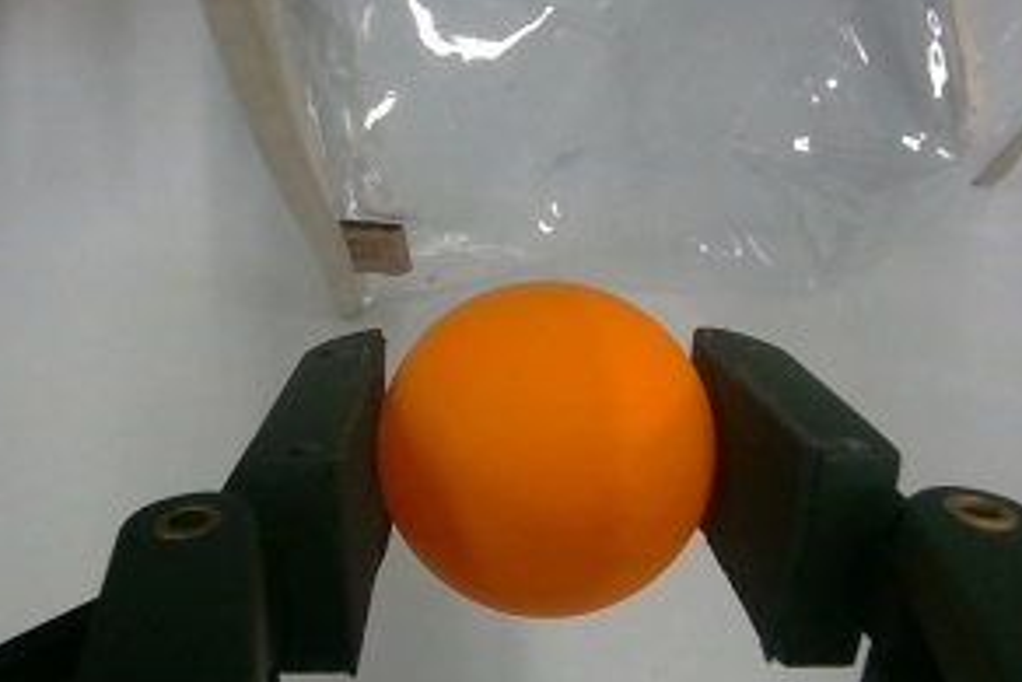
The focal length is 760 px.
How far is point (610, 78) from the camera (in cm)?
27.3
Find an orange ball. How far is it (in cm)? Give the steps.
Pixel: (544, 424)
Edges: (379, 449), (712, 449)
Apparent size = 712 − 379 = 333 px
True size ≈ 4.1 cm
Distance from the camera = focal length × true size ÷ apparent size = 760 × 4.1 ÷ 333 = 9.4 cm
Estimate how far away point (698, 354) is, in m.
0.107
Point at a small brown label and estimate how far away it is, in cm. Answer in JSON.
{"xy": [376, 239], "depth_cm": 21.2}
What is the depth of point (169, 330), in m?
0.266
